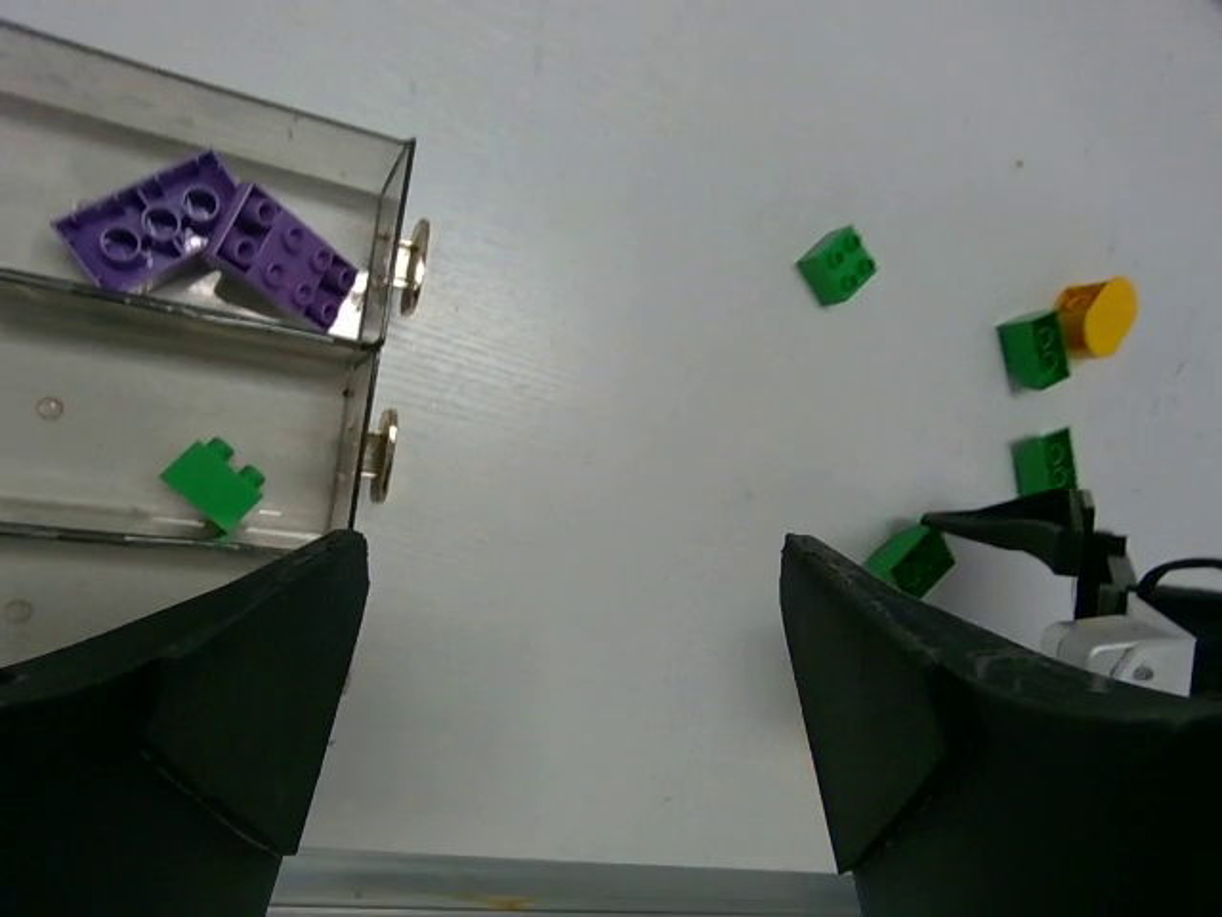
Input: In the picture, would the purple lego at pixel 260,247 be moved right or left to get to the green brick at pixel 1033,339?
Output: Right.
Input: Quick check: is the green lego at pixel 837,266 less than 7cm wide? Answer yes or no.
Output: Yes.
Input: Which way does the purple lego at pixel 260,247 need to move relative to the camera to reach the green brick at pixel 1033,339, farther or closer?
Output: Farther.
